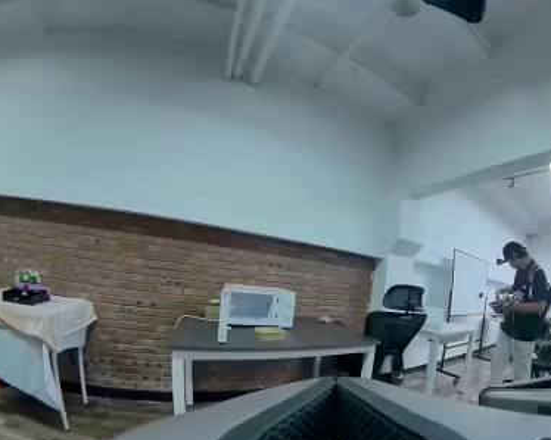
Q: distance from camera to the spot at pixel <472, 337> in feet? Return JSON.
A: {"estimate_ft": 5}
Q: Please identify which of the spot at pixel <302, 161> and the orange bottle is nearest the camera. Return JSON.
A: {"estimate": null}
Q: Tell me the distance between the camera and the microwave. In feet, please. Return JSON.
A: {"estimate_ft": 5}
Q: Quick sanity check: the spot at pixel <344, 230> more than 9 feet out from the camera? Return JSON.
A: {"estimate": false}
